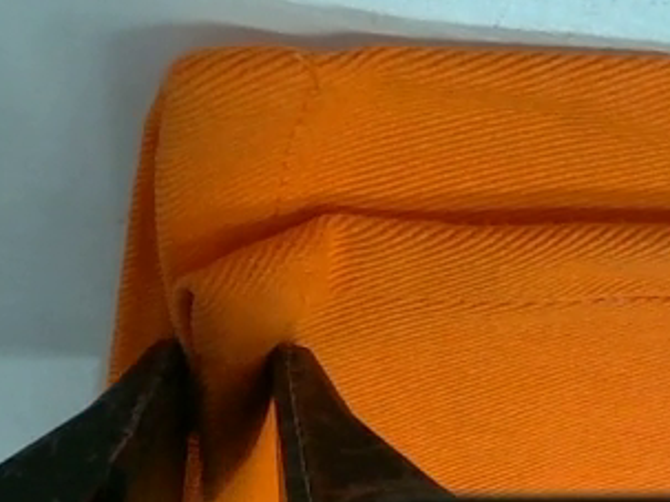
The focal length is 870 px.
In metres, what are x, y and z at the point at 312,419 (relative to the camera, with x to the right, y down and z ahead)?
(-0.003, 0.021, 0.106)

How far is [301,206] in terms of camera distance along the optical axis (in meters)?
0.139

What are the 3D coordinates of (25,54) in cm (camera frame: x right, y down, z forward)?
(-4.6, -2.9, 12.6)

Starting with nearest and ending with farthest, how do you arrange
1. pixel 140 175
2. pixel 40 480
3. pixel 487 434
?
pixel 40 480 < pixel 140 175 < pixel 487 434

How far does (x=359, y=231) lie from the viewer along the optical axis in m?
0.142

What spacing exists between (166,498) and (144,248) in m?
0.040

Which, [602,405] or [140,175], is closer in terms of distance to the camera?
[140,175]

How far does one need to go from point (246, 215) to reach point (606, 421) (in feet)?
0.281

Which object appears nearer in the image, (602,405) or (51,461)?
(51,461)

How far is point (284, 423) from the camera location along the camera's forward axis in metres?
0.114

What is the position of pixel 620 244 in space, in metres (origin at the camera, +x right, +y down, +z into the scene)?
(0.048, -0.001, 0.153)

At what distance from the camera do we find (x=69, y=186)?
0.448 ft

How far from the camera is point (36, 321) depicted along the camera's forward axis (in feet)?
0.483

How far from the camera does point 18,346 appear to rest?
0.149 meters

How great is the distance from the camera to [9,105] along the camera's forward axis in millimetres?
129

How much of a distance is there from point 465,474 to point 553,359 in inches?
1.18

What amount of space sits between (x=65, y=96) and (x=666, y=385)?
0.123 m

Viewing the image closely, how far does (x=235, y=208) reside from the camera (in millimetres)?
135

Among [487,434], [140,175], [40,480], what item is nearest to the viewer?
[40,480]

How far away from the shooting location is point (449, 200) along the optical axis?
14.5 centimetres

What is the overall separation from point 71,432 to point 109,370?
5.5 cm

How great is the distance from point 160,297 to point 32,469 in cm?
5.9

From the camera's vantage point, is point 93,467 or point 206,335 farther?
point 206,335
